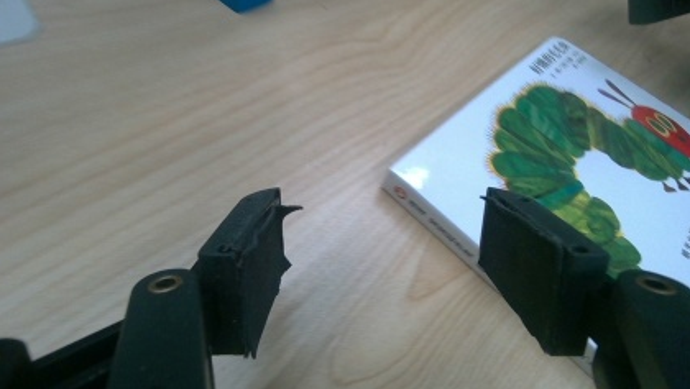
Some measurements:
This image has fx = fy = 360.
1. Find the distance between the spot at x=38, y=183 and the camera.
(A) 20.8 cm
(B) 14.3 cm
B
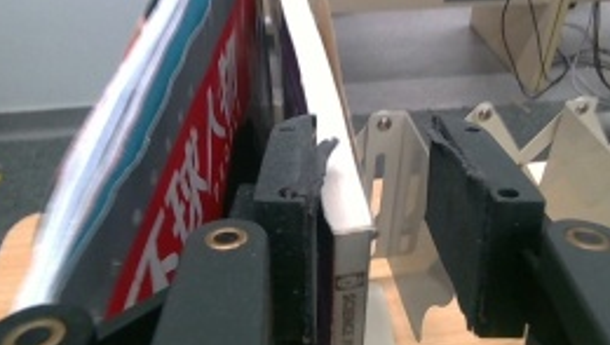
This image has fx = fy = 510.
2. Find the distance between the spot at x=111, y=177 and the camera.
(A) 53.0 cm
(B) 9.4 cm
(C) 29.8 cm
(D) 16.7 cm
B
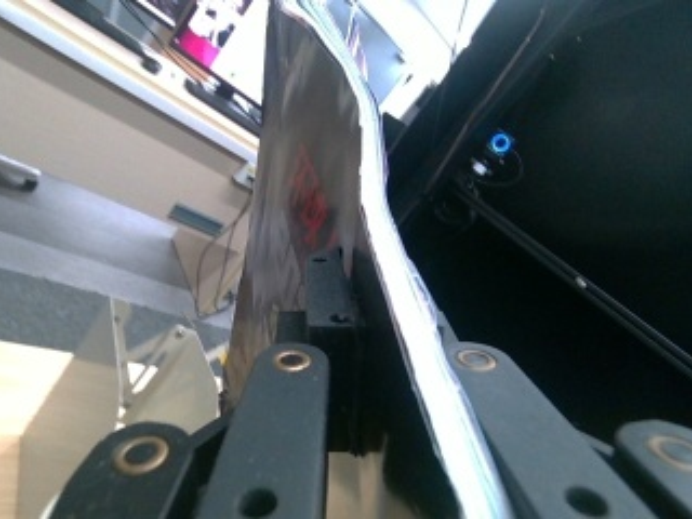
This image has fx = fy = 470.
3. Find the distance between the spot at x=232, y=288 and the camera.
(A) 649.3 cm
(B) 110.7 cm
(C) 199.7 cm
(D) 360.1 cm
C
